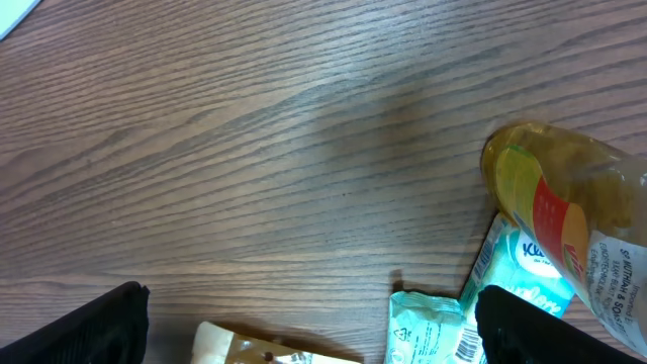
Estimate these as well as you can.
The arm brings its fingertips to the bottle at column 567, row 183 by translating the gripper 8.6 cm right, 2.3 cm up and 3.1 cm forward.
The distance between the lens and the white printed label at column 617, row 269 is 8.8 cm.
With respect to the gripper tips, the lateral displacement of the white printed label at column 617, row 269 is 8.1 cm right.
